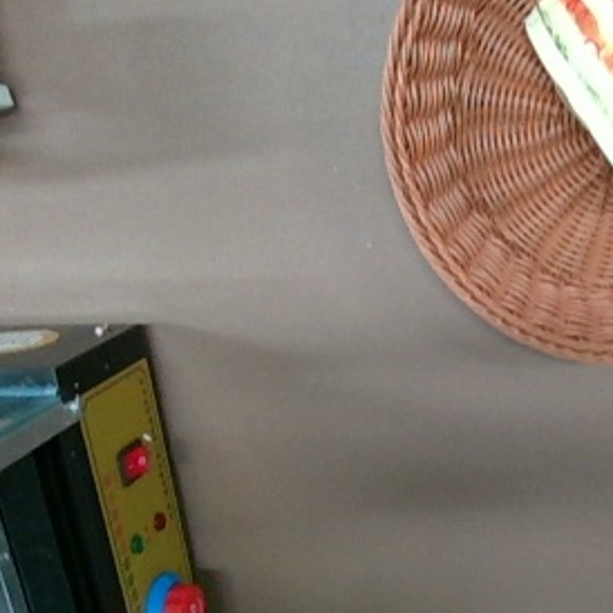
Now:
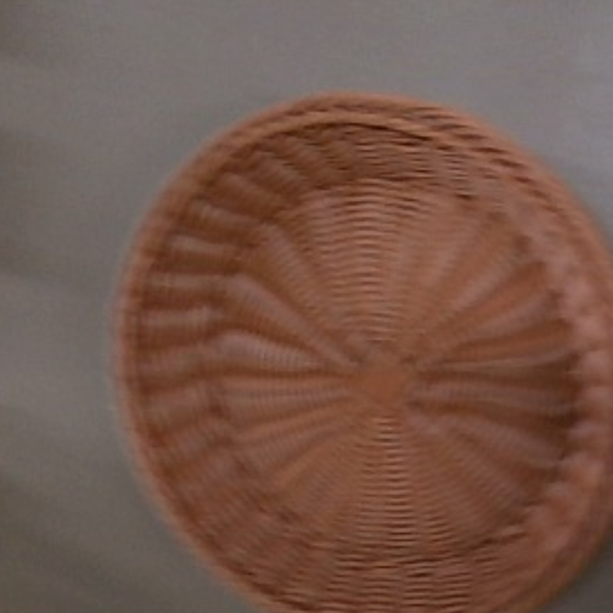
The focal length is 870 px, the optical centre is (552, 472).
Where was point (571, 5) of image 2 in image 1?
out of view
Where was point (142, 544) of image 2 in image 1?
[428, 363]
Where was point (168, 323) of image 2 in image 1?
[425, 132]
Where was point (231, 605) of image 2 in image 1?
[523, 388]
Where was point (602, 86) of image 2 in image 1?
out of view
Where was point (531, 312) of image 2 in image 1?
out of view
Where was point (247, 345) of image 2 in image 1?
[488, 136]
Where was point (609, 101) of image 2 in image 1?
out of view
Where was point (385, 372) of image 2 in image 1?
out of view
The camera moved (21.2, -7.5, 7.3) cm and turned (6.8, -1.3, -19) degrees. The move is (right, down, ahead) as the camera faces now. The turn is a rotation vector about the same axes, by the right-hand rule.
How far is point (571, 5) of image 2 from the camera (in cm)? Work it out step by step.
Same point in image 1: out of view, so can't triangulate
Depth ≈ 44.0 cm
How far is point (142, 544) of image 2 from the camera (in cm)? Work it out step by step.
Same point in image 1: (428, 363)
Lens distortion: small
Without the rotation = (428, 363) rotated by (-6.8, 1.3, 19) degrees = (474, 434)
Shift in x = 474 - 142 = 332 px
Pixels from centre = 474 - 552 = -78 px
Depth = (focal length × move right - pixels from centre × move ahead) / shift = (870 × 21.2 - (-78) × 7.3) / 332 = (18444 - (-569.4)) / 332 = 19013.4 / 332 = 57.3 cm
